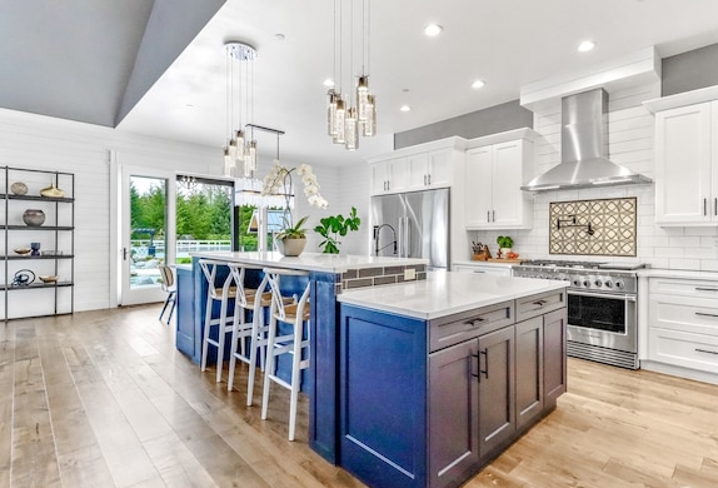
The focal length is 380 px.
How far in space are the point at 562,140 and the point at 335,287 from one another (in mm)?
3621

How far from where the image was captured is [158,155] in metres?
6.72

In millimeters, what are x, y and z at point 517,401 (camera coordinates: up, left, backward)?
(-907, -917, -2173)

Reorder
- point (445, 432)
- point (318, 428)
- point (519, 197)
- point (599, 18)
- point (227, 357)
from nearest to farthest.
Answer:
point (445, 432) < point (318, 428) < point (599, 18) < point (227, 357) < point (519, 197)

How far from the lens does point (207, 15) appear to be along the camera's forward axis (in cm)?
315

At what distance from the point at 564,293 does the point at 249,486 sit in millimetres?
2279

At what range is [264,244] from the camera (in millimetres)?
8018

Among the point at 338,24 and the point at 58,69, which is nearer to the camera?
the point at 338,24

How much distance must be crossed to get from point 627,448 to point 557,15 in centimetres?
313

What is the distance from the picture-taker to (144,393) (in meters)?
2.96

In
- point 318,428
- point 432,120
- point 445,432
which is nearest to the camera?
point 445,432

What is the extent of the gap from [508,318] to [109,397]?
114 inches

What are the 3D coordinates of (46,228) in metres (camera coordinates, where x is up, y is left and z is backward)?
(0.22, 4.48, -5.64)

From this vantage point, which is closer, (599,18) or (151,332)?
(599,18)

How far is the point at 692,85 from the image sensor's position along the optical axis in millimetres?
3593

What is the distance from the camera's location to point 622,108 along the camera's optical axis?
404cm

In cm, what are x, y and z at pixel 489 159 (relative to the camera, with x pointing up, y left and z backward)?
(110, -171, -493)

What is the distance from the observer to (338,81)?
4.30 metres

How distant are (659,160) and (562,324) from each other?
7.18 feet

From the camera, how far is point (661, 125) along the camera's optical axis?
3.53 metres

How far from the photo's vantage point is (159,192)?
22.3 ft

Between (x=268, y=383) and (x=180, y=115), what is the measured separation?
4.42m

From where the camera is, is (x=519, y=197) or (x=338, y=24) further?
(x=519, y=197)
